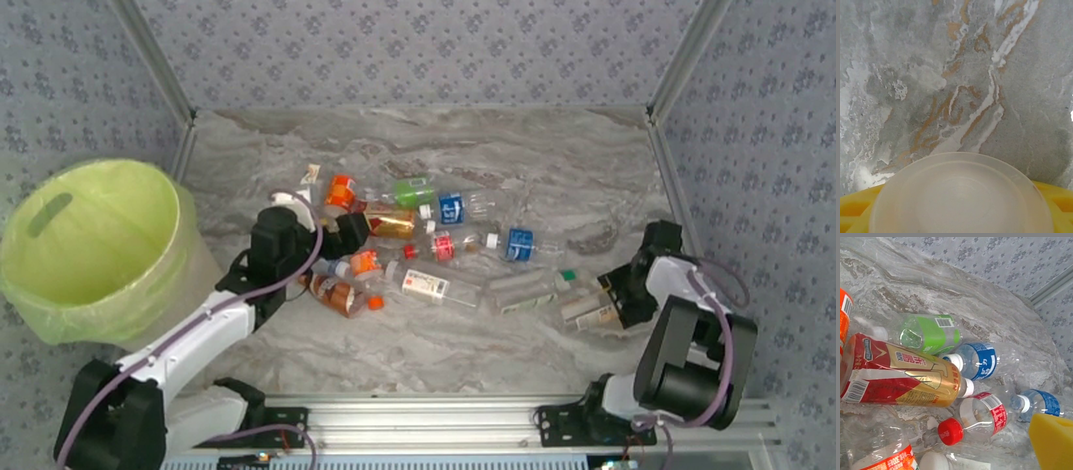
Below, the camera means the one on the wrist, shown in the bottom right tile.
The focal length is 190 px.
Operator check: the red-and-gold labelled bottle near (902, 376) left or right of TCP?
left
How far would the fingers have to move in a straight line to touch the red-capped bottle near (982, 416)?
18.9 cm
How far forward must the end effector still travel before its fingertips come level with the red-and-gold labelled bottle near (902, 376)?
10.1 cm
